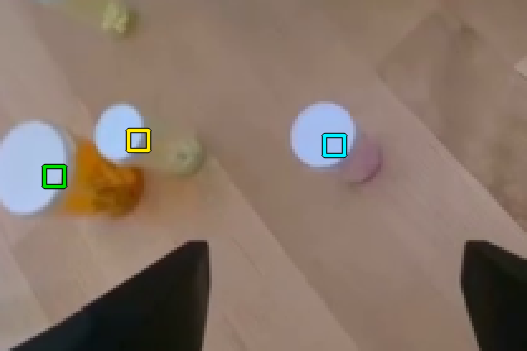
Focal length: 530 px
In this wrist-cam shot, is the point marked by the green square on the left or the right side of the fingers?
Left

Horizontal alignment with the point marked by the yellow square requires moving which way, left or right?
Left

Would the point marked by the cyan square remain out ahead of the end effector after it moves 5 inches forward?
No

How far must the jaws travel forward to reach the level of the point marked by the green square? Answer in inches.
5.0 inches

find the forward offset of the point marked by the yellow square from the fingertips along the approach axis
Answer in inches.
5.1 inches

